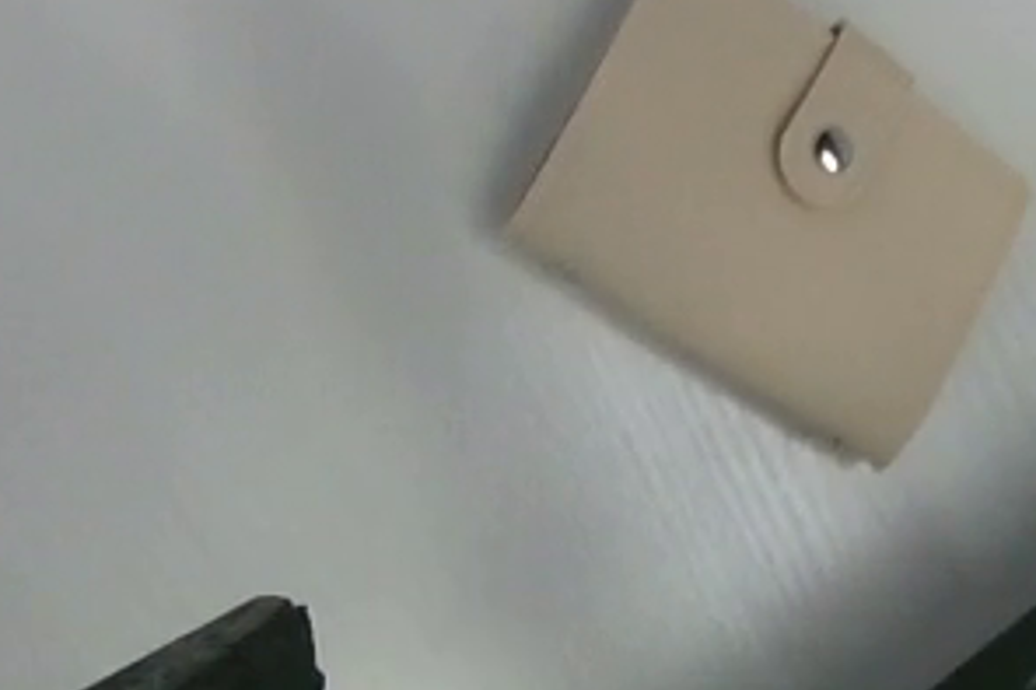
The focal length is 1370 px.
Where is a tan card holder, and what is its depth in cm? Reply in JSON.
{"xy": [757, 190], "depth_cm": 29.7}
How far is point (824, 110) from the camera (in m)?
0.30
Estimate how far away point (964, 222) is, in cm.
31.5
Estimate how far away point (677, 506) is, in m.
0.31
